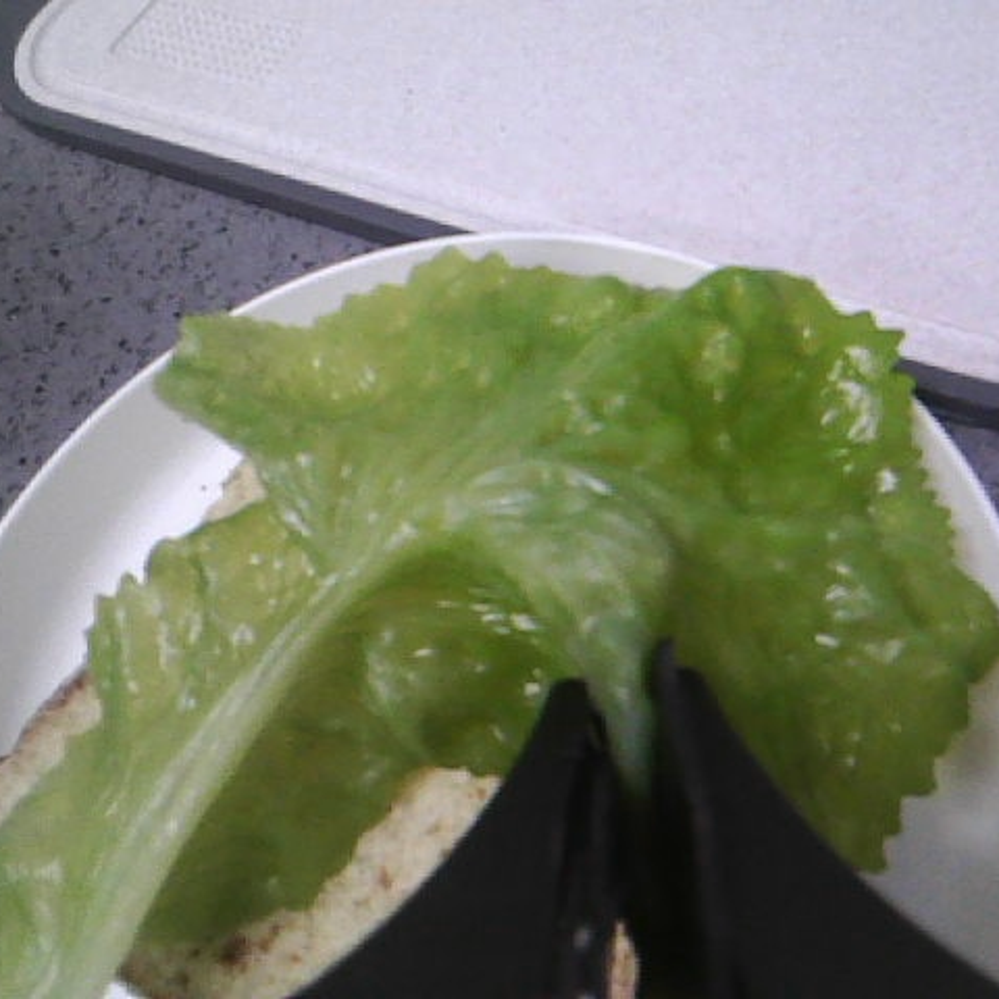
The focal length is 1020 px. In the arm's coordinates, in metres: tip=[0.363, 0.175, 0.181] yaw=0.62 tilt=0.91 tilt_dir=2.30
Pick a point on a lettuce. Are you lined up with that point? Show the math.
Lettuce: pixel (531, 473)
Where the gripper would land if lowered vertically: (691, 863)
Gap right in the image ≈ -0.011 m
Gap up in the image ≈ 0.034 m
Image right, in the arm's axes = (cos(yaw), sin(yaw)) = (cos(0.62), sin(0.62)) = (0.814, 0.581)
Image up, in the arm's axes = (-sin(yaw), cos(yaw)) = (-0.581, 0.814)
Move = gap right * image right + gap up * image up = -0.011 * (0.814, 0.581) + 0.034 * (-0.581, 0.814) = (-0.029, 0.021) m
Target = tip + move = (0.363, 0.175) + (-0.029, 0.021) = (0.334, 0.196) m
Distance to move = sqrt((-0.029)^2 + 0.021^2) = 0.036 m
Lined up (within 0.02 m)? 0.036 >= 0.02, so no
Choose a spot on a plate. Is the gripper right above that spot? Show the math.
Plate: pixel (140, 473)
Where the gripper would land if lowered vertically: (691, 863)
Gap right in the image ≈ -0.103 m
Gap up in the image ≈ 0.075 m
Image right, in the arm's axes = (cos(yaw), sin(yaw)) = (cos(0.62), sin(0.62)) = (0.814, 0.581)
Image up, in the arm's axes = (-sin(yaw), cos(yaw)) = (-0.581, 0.814)
Move = gap right * image right + gap up * image up = -0.103 * (0.814, 0.581) + 0.075 * (-0.581, 0.814) = (-0.127, 0.001) m
Target = tip + move = (0.363, 0.175) + (-0.127, 0.001) = (0.236, 0.176) m
Distance to move = sqrt((-0.127)^2 + 0.001^2) = 0.127 m
Lined up (within 0.02 m)? 0.127 >= 0.02, so no
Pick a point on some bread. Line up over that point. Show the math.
Bread: pixel (277, 952)
Where the gripper would land if lowered vertically: (691, 863)
Gap right in the image ≈ -0.058 m
Gap up in the image ≈ -0.014 m
Image right, in the arm's axes = (cos(yaw), sin(yaw)) = (cos(0.62), sin(0.62)) = (0.814, 0.581)
Image up, in the arm's axes = (-sin(yaw), cos(yaw)) = (-0.581, 0.814)
Move = gap right * image right + gap up * image up = -0.058 * (0.814, 0.581) + (-0.014) * (-0.581, 0.814) = (-0.039, -0.045) m
Target = tip + move = (0.363, 0.175) + (-0.039, -0.045) = (0.324, 0.130) m
Distance to move = sqrt((-0.039)^2 + (-0.045)^2) = 0.060 m
Lined up already (within 0.02 m)? 0.060 >= 0.02, so no
